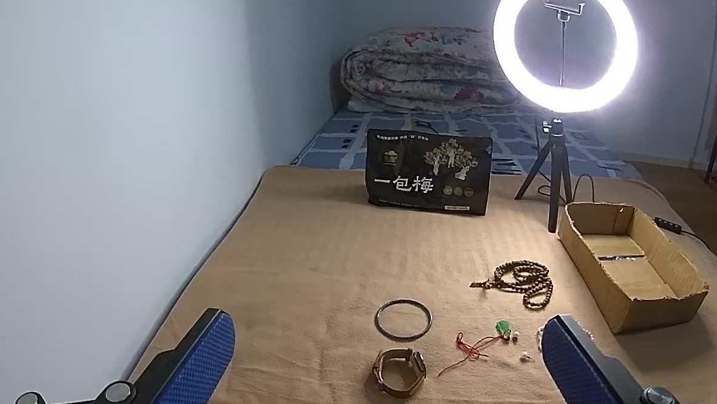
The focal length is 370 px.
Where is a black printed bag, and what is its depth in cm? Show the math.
Position in the image: (429, 181)
Endpoints: (365, 167), (490, 176)
Span in pixels = sqrt((490 - 365)**2 + (176 - 167)**2) = 125 px
Physical span ~ 23.6 cm
Distance from the camera = focal length * physical span / span in pixels = 370 * 23.6 / 125 = 69.9 cm
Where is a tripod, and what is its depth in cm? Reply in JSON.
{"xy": [565, 33], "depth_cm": 54.1}
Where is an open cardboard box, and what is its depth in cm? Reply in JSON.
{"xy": [631, 263], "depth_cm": 53.1}
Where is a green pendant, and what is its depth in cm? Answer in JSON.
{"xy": [480, 345], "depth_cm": 42.3}
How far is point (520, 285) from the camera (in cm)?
51.4
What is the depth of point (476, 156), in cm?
66.5
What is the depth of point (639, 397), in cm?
6.4
